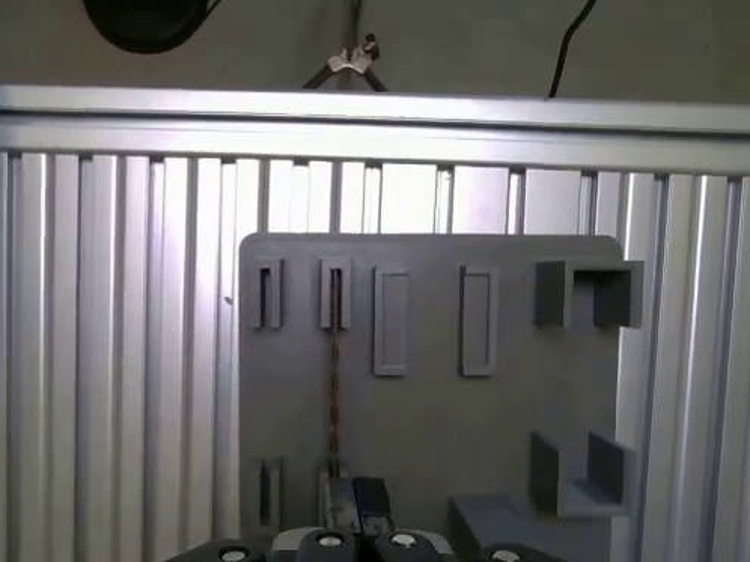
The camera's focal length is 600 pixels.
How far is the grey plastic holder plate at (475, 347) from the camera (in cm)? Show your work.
Physical span: about 20.6 cm
Opposite edges: (240, 384), (615, 384)
Apparent span = 615 - 240 = 375 px
Depth = focal length * physical span / apparent span = 600 * 20.6 / 375 = 33.0 cm
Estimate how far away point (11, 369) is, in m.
0.337
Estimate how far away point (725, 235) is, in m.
0.324
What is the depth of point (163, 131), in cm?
32.7
